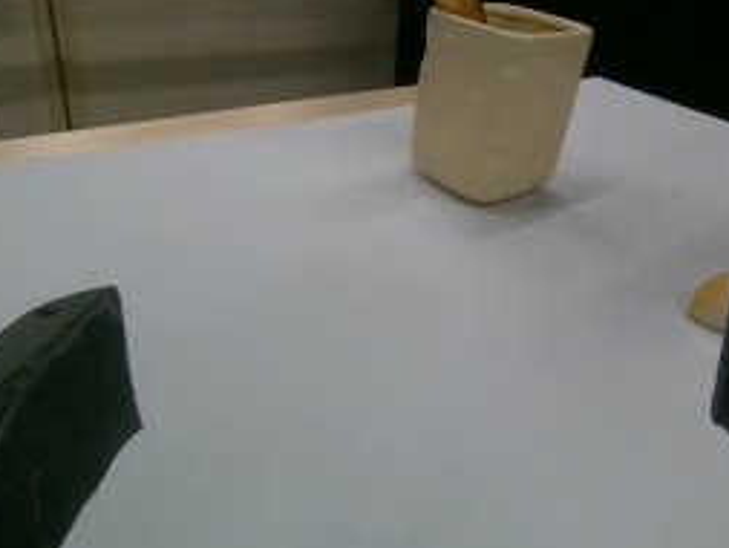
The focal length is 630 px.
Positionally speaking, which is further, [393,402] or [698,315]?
[698,315]

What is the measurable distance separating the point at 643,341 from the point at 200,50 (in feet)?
4.895

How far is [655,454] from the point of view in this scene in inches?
9.46

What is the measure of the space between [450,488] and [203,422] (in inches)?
3.64

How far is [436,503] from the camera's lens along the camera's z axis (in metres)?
0.212

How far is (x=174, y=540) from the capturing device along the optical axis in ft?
0.624

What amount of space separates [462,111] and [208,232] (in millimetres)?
167

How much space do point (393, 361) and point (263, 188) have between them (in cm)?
17.5

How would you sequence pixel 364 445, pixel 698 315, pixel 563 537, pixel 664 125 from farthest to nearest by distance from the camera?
pixel 664 125 > pixel 698 315 > pixel 364 445 > pixel 563 537

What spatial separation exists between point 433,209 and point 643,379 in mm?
169

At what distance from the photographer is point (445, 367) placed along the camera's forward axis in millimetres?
271

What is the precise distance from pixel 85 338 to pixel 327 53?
1.819 m

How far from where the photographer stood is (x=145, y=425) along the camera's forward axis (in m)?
0.227

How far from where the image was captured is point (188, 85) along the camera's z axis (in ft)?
5.193

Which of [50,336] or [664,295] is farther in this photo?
[664,295]

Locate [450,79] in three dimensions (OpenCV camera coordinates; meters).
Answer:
(0.053, -0.118, 0.380)

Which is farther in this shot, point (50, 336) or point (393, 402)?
point (393, 402)

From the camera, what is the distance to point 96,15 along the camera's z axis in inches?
54.04

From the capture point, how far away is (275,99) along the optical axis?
1.755 meters

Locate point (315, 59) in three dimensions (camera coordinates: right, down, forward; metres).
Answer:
(-0.139, -0.610, 1.770)

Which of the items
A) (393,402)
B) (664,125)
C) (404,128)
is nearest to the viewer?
(393,402)

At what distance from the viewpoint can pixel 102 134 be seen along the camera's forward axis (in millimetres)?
499

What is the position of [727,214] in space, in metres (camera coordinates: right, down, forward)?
(0.252, -0.041, 0.434)
